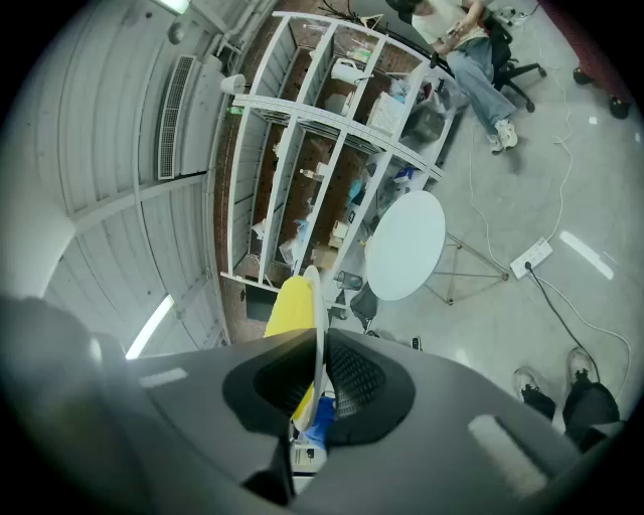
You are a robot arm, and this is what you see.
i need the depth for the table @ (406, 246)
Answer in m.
I'd estimate 0.560 m.

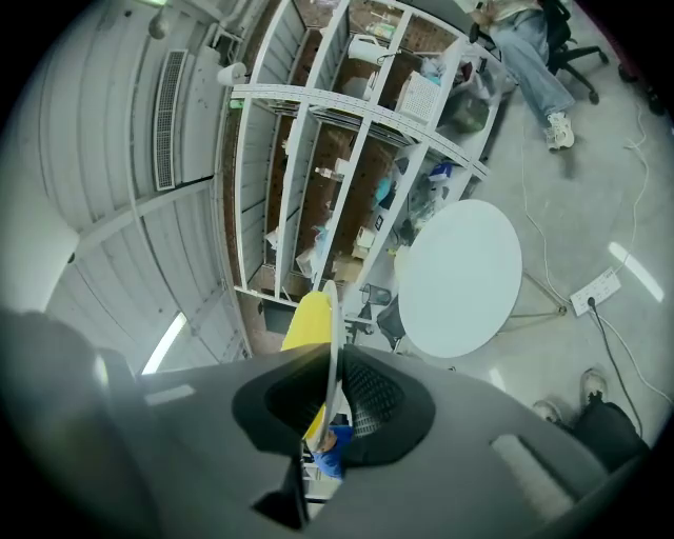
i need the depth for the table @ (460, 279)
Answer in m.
I'd estimate 0.373 m.

